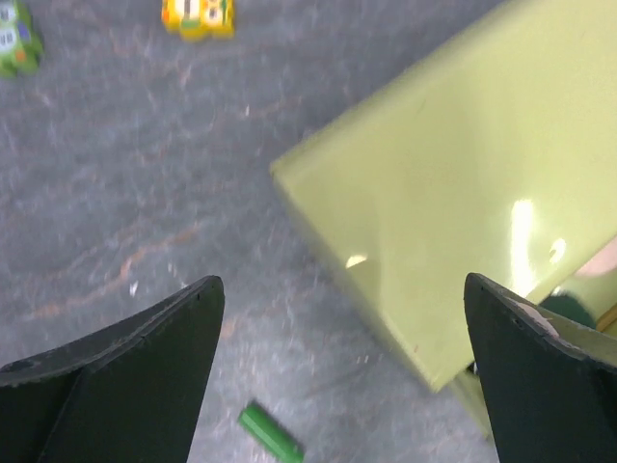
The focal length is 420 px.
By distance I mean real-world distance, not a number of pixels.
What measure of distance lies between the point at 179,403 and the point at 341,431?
0.31 metres

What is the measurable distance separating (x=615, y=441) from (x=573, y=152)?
0.21 meters

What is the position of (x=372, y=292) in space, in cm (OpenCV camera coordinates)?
(3.4, 3.2, 21.3)

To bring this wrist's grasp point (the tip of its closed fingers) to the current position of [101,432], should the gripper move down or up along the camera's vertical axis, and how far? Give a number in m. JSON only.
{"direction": "down", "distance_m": 0.017}

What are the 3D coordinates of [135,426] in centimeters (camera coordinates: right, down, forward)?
(-3.6, 4.0, 8.9)

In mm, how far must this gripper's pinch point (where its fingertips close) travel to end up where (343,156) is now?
88

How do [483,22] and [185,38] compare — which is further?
[185,38]

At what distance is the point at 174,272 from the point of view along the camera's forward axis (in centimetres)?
41.1

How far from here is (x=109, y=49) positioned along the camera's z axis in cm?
44.7

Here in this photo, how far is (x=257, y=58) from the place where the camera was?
1.449 ft

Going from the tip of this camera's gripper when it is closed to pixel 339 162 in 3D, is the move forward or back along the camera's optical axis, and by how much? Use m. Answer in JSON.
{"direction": "forward", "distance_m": 0.066}

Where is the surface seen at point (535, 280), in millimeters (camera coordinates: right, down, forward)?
(126, 27, 220)

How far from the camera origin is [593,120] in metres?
0.23

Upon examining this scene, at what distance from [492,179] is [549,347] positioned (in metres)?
0.15

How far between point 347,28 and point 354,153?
291mm

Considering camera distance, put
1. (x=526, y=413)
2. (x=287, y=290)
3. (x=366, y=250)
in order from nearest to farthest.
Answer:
(x=526, y=413), (x=366, y=250), (x=287, y=290)

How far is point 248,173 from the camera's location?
42.3 cm

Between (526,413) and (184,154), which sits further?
(184,154)

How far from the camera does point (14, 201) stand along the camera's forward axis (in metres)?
0.43

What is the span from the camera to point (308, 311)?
15.78 inches

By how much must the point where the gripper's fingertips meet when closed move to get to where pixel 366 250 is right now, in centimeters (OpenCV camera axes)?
(1.8, -0.9, 6.5)

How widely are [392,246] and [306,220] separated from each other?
4.7 cm

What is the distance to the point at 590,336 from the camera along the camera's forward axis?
0.09 metres

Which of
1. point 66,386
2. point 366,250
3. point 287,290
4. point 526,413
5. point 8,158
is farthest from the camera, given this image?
point 8,158

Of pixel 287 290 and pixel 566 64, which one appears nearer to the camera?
pixel 566 64

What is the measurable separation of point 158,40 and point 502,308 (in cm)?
45.3

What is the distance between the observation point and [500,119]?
220 mm
